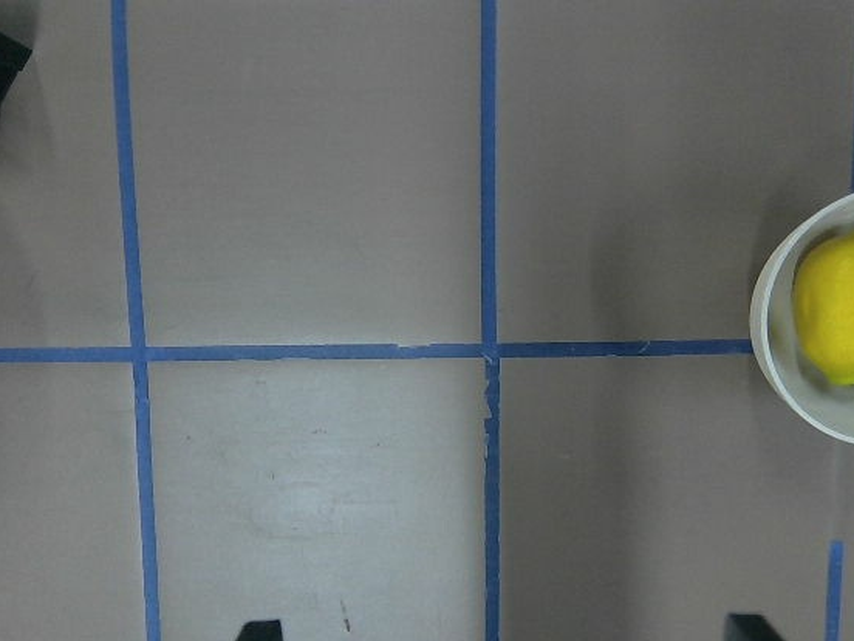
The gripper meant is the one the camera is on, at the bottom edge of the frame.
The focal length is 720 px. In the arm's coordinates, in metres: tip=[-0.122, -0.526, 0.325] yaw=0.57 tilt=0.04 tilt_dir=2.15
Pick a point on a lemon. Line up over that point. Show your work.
Lemon: pixel (853, 290)
Going straight down, the gripper lands at: (466, 426)
Offset right in the picture ≈ 0.232 m
Offset up in the picture ≈ 0.083 m
Picture right, in the arm's axes = (cos(yaw), sin(yaw)) = (cos(0.57), sin(0.57)) = (0.842, 0.540)
Picture up, in the arm's axes = (-sin(yaw), cos(yaw)) = (-0.540, 0.842)
Move = offset right · picture right + offset up · picture up = 0.232 · (0.842, 0.540) + 0.083 · (-0.540, 0.842) = (0.151, 0.195) m
Goal = tip + move = (-0.122, -0.526) + (0.151, 0.195) = (0.029, -0.331) m
Distance to move = √(0.151² + 0.195²) = 0.247 m
Already lined up (within 0.02 m)? 0.247 ≥ 0.02, so no
